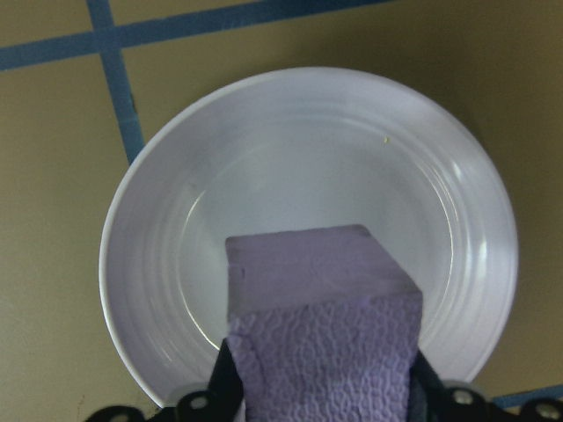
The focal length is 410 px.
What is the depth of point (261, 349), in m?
0.116
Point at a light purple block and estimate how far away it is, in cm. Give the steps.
Pixel: (325, 311)
Opposite edges: (229, 324), (419, 323)
Apparent size = √((419 - 229)² + (324 - 323)²) = 190 px
Physical size ≈ 5.6 cm
Distance = focal length × physical size / apparent size = 410 × 5.6 / 190 = 12.1 cm
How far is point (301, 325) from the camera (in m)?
0.116
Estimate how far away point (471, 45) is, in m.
0.195
